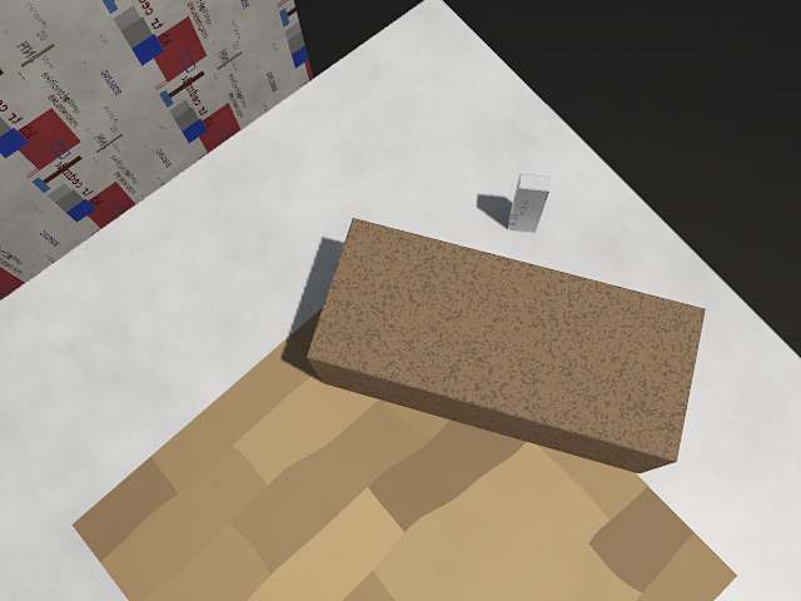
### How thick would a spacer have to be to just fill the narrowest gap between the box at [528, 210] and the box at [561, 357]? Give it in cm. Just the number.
4.8

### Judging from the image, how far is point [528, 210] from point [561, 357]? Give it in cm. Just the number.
11.2

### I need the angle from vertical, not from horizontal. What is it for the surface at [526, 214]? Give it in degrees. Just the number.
0

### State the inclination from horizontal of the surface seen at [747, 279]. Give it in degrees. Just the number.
0

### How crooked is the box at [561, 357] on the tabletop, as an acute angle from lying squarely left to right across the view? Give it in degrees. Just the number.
16

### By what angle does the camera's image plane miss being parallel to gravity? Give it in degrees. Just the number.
73

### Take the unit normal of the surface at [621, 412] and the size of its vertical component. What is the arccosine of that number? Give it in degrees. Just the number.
0

